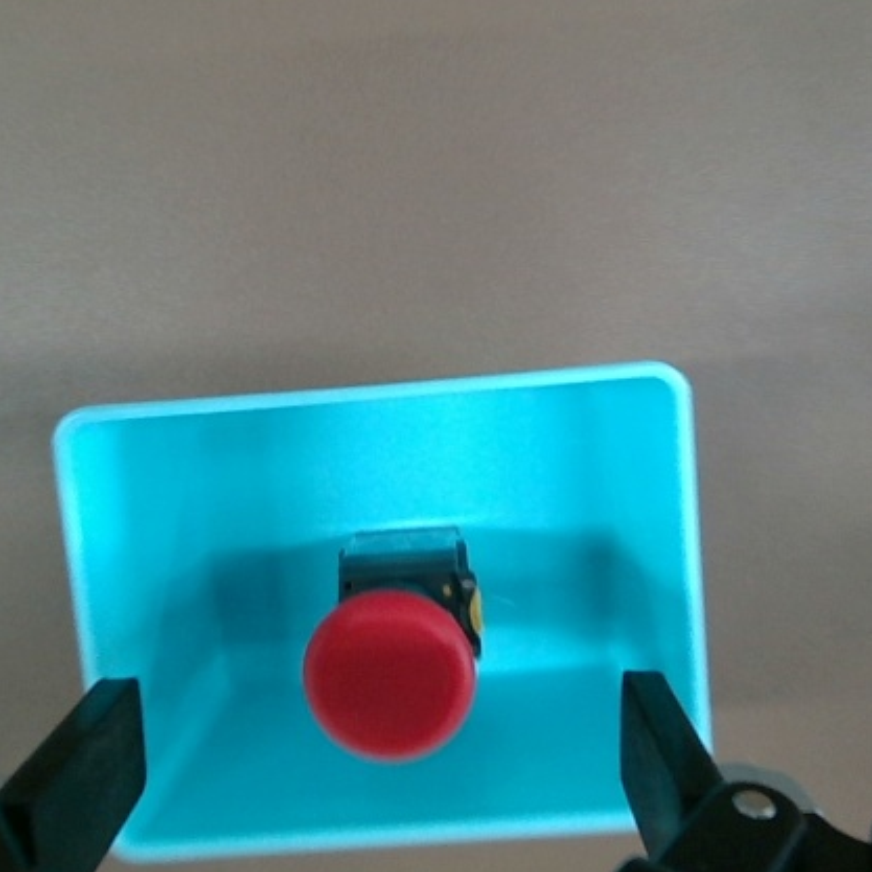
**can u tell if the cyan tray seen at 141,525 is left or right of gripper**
I'm going with left.

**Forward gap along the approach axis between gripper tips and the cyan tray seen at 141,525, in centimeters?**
5.0 centimeters from the fingertips.

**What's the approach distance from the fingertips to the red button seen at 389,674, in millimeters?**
8 millimeters along the approach axis.

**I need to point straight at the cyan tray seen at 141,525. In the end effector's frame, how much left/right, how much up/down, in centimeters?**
Shift 6.8 centimeters to the left and 2.2 centimeters up.

